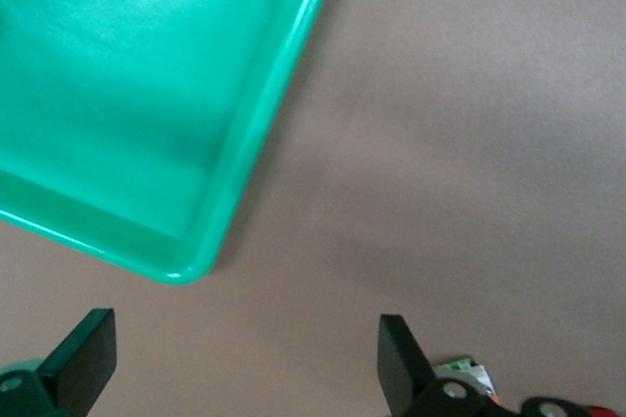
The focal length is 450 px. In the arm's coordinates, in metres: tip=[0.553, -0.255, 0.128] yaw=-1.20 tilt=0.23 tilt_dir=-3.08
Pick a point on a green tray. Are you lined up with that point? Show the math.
Green tray: pixel (99, 111)
Where the gripper would land: (273, 204)
Error right in the picture ≈ -0.109 m
Error up in the picture ≈ 0.063 m
Picture right, in the arm's axes = (cos(yaw), sin(yaw)) = (cos(-1.20), sin(-1.20)) = (0.362, -0.932)
Picture up, in the arm's axes = (-sin(yaw), cos(yaw)) = (0.932, 0.362)
Move = error right × picture right + error up × picture up = -0.109 × (0.362, -0.932) + 0.063 × (0.932, 0.362) = (0.019, 0.124) m
Target = tip + move = (0.553, -0.255) + (0.019, 0.124) = (0.572, -0.131) m
Distance to move = √(0.019² + 0.124²) = 0.125 m
Lined up (within 0.02 m)? 0.125 ≥ 0.02, so no
